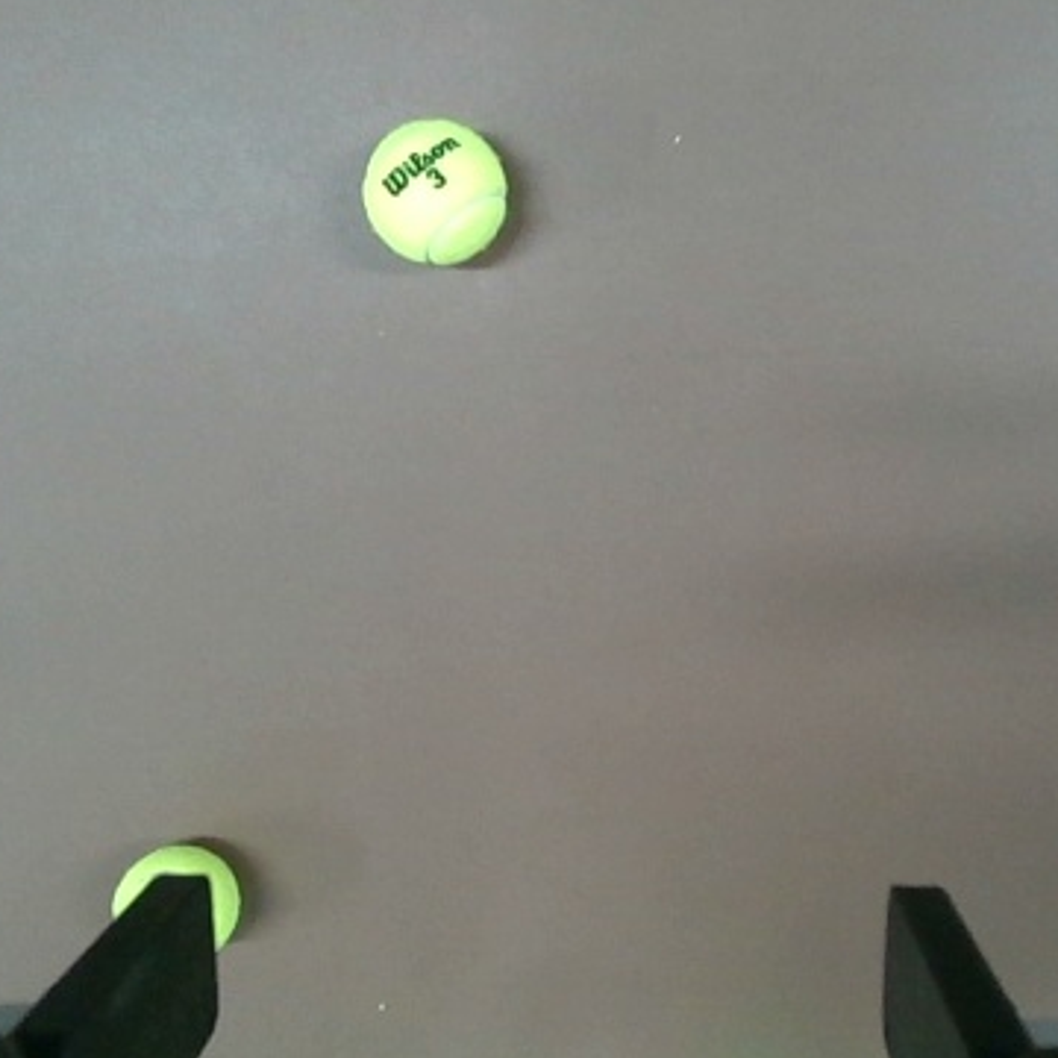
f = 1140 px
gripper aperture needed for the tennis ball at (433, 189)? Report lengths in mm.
68 millimetres.

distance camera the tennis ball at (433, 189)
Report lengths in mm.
528 millimetres.

